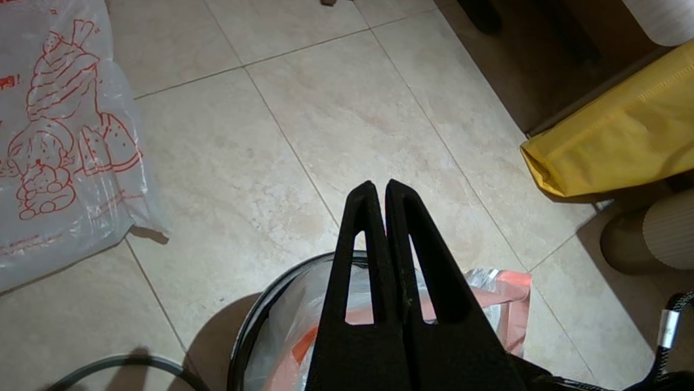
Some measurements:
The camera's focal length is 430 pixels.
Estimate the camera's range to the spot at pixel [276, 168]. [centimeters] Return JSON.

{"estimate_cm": 64.5}

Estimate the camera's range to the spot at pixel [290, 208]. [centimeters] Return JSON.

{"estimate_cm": 63.0}

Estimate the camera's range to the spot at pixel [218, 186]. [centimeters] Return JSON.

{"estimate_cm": 60.7}

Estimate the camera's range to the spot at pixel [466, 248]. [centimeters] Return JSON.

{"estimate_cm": 69.9}

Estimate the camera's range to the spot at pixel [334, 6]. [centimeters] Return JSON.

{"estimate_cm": 78.5}

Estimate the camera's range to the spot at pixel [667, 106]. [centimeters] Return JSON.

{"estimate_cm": 59.7}

